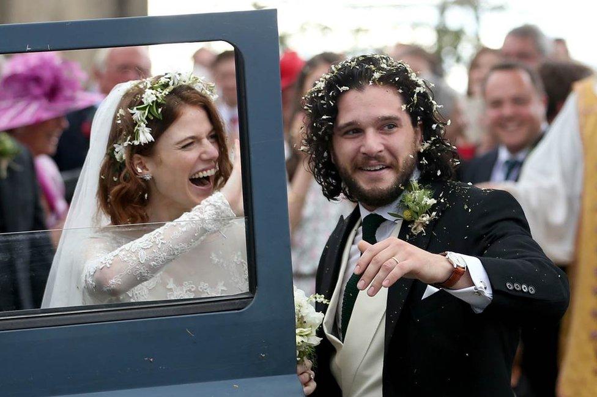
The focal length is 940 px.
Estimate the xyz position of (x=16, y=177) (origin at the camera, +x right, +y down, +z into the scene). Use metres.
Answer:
(-1.67, -0.13, 5.55)

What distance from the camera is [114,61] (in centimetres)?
263

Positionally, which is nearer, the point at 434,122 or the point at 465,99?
the point at 434,122

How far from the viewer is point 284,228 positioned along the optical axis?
2.18 m

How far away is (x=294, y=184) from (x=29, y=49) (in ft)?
9.06

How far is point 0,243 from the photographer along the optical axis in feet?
6.98

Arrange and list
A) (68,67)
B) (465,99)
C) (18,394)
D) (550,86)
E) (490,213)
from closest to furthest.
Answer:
(18,394)
(490,213)
(68,67)
(550,86)
(465,99)

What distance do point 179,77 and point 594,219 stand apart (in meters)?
3.11

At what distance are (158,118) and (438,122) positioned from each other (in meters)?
0.96

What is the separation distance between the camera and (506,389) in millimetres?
2529

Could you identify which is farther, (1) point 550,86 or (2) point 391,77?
(1) point 550,86

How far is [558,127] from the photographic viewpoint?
501 centimetres

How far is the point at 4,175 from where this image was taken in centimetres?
548

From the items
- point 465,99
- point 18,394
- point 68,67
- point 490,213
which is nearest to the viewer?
point 18,394

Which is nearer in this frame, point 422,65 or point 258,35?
point 258,35

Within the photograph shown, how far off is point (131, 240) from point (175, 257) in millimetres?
113

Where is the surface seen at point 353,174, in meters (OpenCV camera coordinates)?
(0.16, -0.07, 2.81)

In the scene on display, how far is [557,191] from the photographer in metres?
4.94

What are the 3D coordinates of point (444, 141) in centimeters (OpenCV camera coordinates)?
(45, -18, 291)

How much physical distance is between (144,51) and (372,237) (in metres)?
0.97

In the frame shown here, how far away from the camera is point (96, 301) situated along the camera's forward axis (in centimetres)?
223

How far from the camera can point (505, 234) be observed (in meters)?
2.55

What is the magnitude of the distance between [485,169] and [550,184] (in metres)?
0.81
